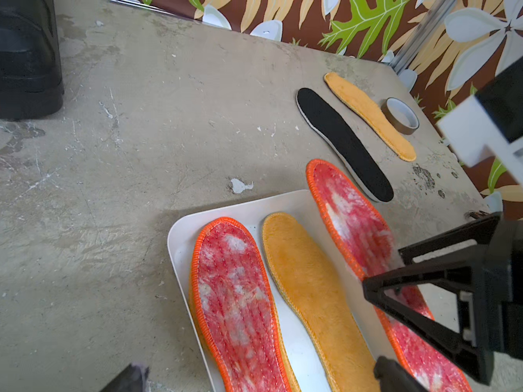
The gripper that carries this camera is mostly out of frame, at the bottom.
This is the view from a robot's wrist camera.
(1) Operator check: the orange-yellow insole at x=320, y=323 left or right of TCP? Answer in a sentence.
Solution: To reach the orange-yellow insole at x=320, y=323, the hand has to go right.
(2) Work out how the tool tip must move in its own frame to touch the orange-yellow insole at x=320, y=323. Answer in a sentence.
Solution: The hand-frame displacement from the fingertips to the orange-yellow insole at x=320, y=323 is 0.055 m to the right, 0.112 m down and 0.135 m forward.
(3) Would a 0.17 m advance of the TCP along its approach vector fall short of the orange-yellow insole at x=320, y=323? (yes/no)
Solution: no
